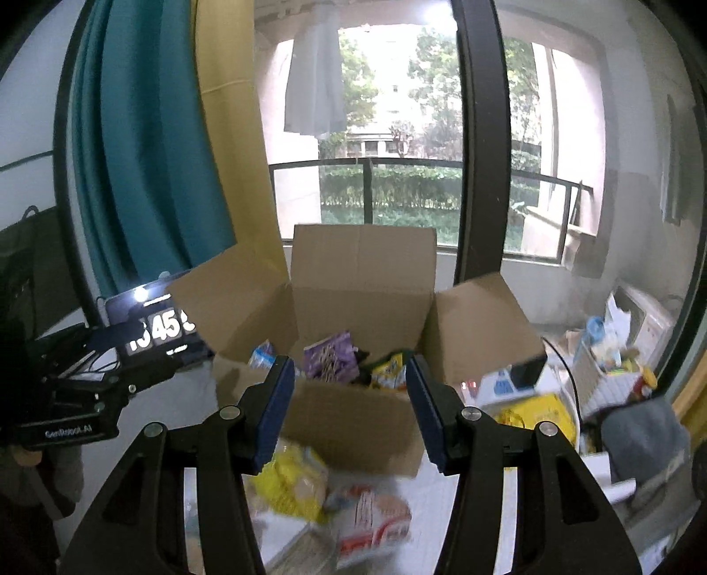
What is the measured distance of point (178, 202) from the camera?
0.396m

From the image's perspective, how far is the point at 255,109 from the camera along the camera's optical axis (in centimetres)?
31.8

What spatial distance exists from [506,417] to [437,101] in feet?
5.952

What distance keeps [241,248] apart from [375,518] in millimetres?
448

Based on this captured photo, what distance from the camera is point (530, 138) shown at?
155.9 cm

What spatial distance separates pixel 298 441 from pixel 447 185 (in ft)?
5.854

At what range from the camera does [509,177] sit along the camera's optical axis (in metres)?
0.346

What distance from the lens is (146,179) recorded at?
1.204ft

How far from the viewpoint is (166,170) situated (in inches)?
14.45

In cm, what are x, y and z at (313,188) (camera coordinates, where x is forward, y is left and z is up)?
(184.7, 26.3, 71.8)

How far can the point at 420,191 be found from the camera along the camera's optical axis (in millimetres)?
1719

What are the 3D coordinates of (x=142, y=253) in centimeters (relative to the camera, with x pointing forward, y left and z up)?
(44.9, 43.8, 7.4)

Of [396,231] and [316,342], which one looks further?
[316,342]

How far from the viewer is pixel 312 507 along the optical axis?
6.80 inches

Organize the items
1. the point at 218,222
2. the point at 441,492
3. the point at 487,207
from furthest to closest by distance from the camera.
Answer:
the point at 218,222
the point at 487,207
the point at 441,492

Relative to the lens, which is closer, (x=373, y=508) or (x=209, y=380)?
(x=373, y=508)

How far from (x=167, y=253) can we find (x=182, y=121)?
25.4 centimetres

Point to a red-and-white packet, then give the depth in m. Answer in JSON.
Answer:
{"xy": [376, 518], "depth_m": 0.166}
